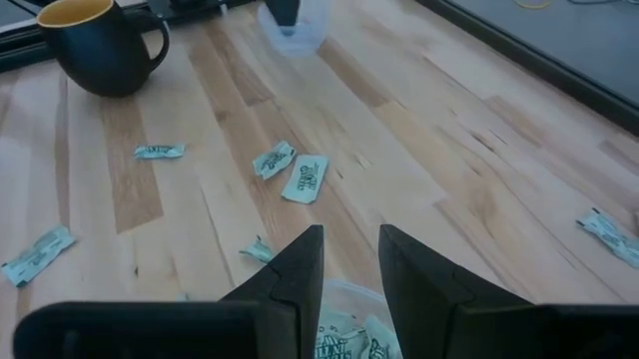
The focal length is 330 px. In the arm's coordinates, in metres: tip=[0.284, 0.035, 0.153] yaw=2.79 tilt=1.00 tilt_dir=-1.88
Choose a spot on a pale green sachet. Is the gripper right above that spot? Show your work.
Pale green sachet: at (301, 190)
Where the gripper would land: (346, 341)
Error right in the picture: about -0.042 m
Error up in the picture: about 0.142 m
Picture right, in the arm's axes = (cos(yaw), sin(yaw)) = (cos(2.79), sin(2.79)) = (-0.939, 0.344)
Picture up, in the arm's axes = (-sin(yaw), cos(yaw)) = (-0.344, -0.939)
Move = error right * picture right + error up * picture up = -0.042 * (-0.939, 0.344) + 0.142 * (-0.344, -0.939) = (-0.009, -0.148) m
New position = tip + move = (0.284, 0.035) + (-0.009, -0.148) = (0.275, -0.113) m
Length of the move = sqrt((-0.009)^2 + (-0.148)^2) = 0.148 m
Lined up (within 0.02 m)? 0.148 >= 0.02, so no
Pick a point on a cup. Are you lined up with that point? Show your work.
Cup: at (94, 40)
Where the gripper would land: (346, 341)
Error right in the picture: about -0.292 m
Error up in the picture: about 0.317 m
Picture right, in the arm's axes = (cos(yaw), sin(yaw)) = (cos(2.79), sin(2.79)) = (-0.939, 0.344)
Picture up, in the arm's axes = (-sin(yaw), cos(yaw)) = (-0.344, -0.939)
Move = error right * picture right + error up * picture up = -0.292 * (-0.939, 0.344) + 0.317 * (-0.344, -0.939) = (0.165, -0.398) m
New position = tip + move = (0.284, 0.035) + (0.165, -0.398) = (0.449, -0.363) m
Length of the move = sqrt(0.165^2 + (-0.398)^2) = 0.431 m
Lined up (within 0.02 m)? 0.431 >= 0.02, so no
